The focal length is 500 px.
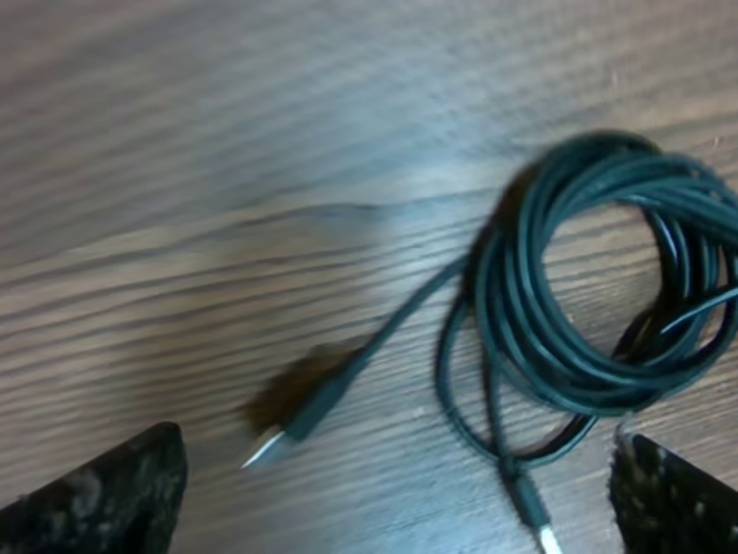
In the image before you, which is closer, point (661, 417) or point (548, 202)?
point (548, 202)

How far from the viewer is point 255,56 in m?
0.168

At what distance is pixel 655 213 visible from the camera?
0.566ft

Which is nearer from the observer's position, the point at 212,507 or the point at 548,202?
the point at 548,202

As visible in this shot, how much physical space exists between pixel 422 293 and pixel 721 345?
0.350 feet

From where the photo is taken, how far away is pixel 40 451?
172 mm

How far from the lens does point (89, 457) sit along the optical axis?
6.81 inches

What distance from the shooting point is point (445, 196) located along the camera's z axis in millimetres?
174

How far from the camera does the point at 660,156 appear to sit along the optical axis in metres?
0.159

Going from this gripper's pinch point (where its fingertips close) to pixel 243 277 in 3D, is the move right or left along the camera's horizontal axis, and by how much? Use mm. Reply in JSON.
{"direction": "left", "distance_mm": 48}

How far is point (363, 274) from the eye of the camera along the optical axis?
0.572 ft

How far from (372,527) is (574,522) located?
0.077 m

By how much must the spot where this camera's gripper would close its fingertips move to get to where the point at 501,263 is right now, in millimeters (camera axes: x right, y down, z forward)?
(37, -38, 64)

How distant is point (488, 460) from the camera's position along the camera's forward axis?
18.1 cm

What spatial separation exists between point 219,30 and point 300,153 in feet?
0.155

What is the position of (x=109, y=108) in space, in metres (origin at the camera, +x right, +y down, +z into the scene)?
(-0.083, -0.054, 0.167)

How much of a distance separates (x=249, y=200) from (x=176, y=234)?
2.7 cm

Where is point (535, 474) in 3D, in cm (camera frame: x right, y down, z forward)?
(6.3, 7.4, 18.2)

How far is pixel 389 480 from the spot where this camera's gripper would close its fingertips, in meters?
0.093

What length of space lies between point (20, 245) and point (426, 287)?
13.3 cm

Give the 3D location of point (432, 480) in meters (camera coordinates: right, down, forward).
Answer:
(0.024, 0.074, 0.180)

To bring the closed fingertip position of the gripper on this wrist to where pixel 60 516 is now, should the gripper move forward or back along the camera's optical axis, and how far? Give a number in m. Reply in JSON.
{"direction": "back", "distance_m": 0.030}

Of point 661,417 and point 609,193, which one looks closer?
point 609,193

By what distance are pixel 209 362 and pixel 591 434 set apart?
141 mm

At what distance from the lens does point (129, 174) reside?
168 mm
